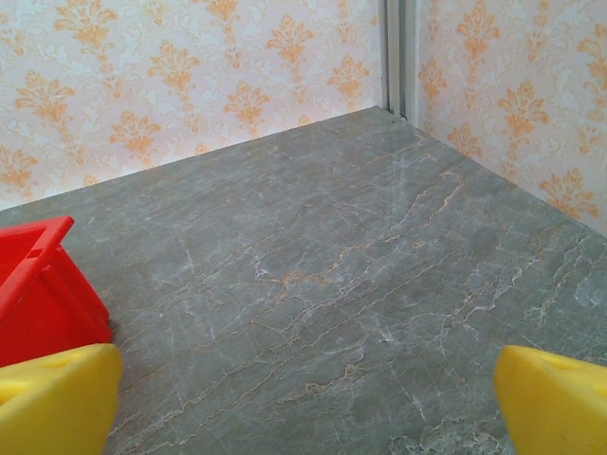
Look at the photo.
Which is nearer to us in this shot, the tray at 38,284 or point 241,66?
The tray at 38,284
Is the separation between point 200,249 and the camera under 10 cm? Yes or no?
No
Order point 122,319 and point 287,84 by distance to the camera: which is closest?
Point 122,319
